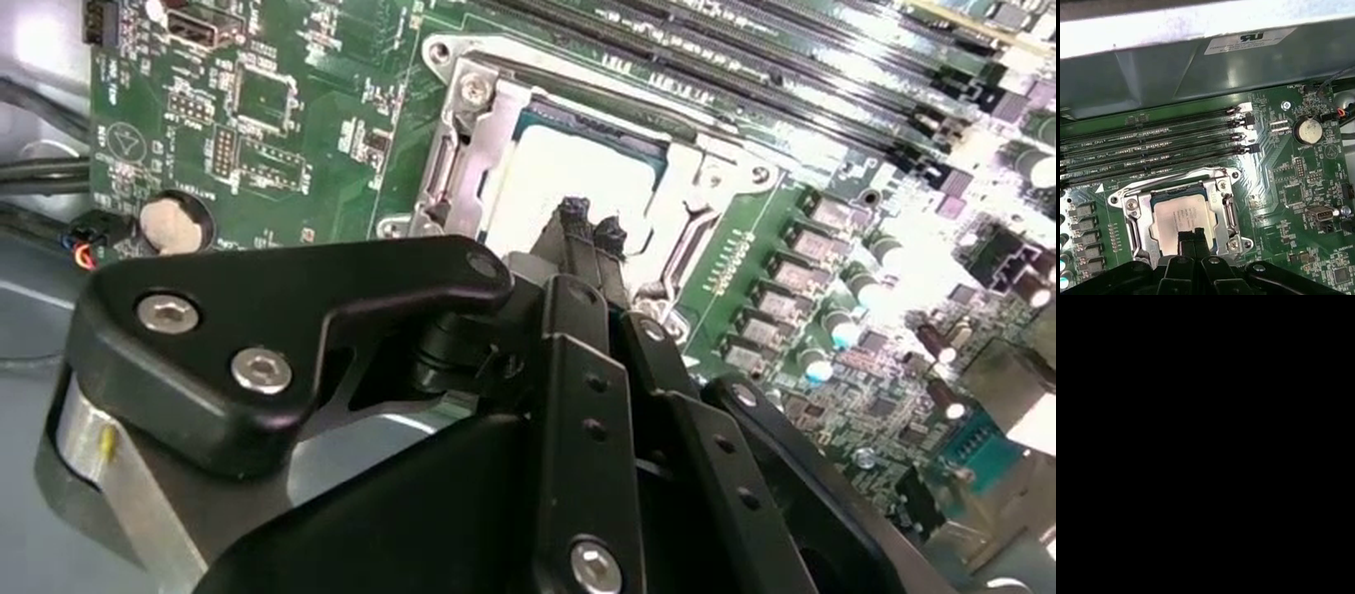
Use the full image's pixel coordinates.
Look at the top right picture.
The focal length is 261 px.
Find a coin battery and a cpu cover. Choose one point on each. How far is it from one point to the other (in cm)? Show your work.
Coin battery: pixel (1308, 130), depth ≈ 20.5 cm
Cpu cover: pixel (1227, 207), depth ≈ 19.7 cm
Difference in the image plane ≈ 8.8 cm
Depth difference = 20.5 - 19.7 = 0.8 cm
Total distance = √(difference in the image plane² + depth difference²) = √(8.8² + 0.8²) = 8.8 cm
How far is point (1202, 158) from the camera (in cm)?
19.9
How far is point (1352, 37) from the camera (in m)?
0.11
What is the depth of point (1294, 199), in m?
0.21
